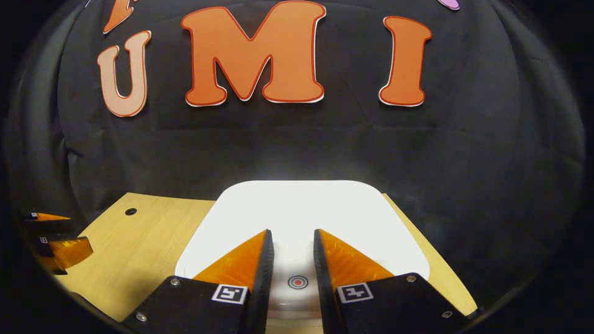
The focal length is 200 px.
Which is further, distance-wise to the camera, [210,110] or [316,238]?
[210,110]

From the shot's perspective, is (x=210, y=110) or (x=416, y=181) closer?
(x=210, y=110)

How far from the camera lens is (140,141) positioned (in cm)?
46.3

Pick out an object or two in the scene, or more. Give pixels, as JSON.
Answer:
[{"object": "closed bin lid", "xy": [325, 213]}]

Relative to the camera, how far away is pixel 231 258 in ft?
0.342

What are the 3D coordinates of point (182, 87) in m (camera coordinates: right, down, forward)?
(-0.289, -0.223, 0.397)

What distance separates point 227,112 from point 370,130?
0.382m

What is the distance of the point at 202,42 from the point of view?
1.095 feet

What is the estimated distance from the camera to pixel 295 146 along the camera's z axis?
20.34 inches

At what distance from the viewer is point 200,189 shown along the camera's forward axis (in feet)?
1.923

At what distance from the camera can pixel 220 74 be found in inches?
15.23

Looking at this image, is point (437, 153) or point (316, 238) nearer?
point (316, 238)

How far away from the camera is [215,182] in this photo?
1.894 feet

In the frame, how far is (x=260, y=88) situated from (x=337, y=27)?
9.91 inches

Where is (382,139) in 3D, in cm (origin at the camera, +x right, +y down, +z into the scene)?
(24.7, -8.4, 52.5)

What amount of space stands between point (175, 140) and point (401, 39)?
0.700m

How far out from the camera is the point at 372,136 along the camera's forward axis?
517 mm

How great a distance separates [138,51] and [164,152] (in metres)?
0.357
